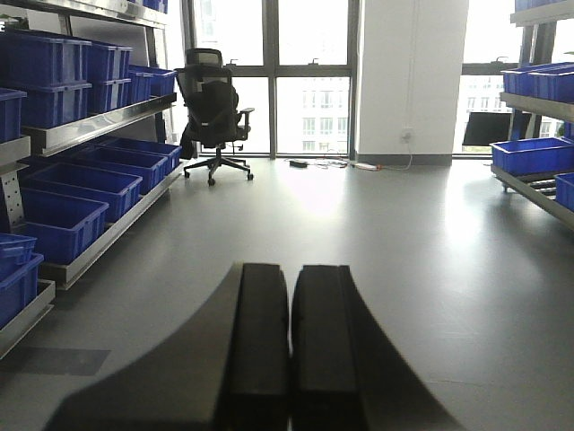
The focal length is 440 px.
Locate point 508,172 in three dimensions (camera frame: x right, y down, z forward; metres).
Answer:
(1.542, -0.154, 3.001)

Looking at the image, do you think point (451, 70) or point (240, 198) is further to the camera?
point (451, 70)

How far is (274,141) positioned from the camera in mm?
4462

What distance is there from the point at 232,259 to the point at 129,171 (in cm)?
89.5

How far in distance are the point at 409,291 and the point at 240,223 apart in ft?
3.862

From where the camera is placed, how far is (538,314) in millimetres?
1738

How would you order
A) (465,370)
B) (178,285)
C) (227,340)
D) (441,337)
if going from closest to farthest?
(227,340) < (465,370) < (441,337) < (178,285)

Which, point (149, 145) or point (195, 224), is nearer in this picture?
point (195, 224)

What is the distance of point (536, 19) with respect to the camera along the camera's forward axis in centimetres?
251.1

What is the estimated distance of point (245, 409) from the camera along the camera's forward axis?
0.253ft

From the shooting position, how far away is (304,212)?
294.4 centimetres

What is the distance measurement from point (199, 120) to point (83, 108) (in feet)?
5.770

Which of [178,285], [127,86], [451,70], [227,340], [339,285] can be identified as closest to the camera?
[227,340]

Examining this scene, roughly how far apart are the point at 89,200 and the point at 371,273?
1.352 m

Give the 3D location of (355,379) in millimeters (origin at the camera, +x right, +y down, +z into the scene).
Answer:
(13, 32, 76)

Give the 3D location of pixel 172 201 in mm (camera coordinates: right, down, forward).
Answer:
(-769, 43, 3216)

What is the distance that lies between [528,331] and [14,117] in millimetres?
1930

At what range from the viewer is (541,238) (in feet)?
8.010

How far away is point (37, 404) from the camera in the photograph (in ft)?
4.347

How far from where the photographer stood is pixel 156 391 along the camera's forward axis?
6.7cm

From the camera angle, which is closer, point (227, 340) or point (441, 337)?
point (227, 340)

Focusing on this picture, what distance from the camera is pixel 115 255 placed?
2328 millimetres

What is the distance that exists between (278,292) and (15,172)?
1778 millimetres
